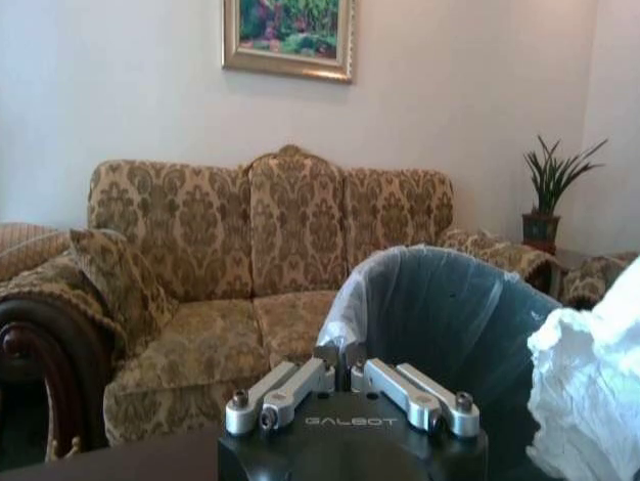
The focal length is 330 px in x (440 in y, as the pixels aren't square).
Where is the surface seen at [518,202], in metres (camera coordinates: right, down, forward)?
(1.660, -0.241, 2.738)

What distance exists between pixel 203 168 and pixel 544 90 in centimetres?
274.2

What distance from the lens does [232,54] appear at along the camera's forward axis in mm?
1909

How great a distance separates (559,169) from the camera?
8.774 ft

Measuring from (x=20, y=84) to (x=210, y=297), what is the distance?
4.000ft

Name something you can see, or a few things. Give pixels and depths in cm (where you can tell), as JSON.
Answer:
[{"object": "gilt-framed painting", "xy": [289, 34], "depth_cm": 199.8}, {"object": "bag", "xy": [442, 312]}]

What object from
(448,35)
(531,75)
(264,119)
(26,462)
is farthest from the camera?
(531,75)

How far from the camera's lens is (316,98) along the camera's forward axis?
6.918 feet

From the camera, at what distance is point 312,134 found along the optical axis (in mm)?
2123

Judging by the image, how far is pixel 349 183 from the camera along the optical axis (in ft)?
6.358

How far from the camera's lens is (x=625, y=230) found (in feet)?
9.031

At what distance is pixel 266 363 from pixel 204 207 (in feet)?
2.494

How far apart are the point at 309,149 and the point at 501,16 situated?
1.706m

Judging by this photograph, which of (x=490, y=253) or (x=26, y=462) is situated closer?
(x=26, y=462)

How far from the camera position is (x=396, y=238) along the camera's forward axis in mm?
1970

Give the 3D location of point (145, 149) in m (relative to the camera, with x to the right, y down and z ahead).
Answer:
(-0.966, -0.376, 1.834)

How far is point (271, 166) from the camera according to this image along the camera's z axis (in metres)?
1.806

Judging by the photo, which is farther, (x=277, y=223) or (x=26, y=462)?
(x=277, y=223)
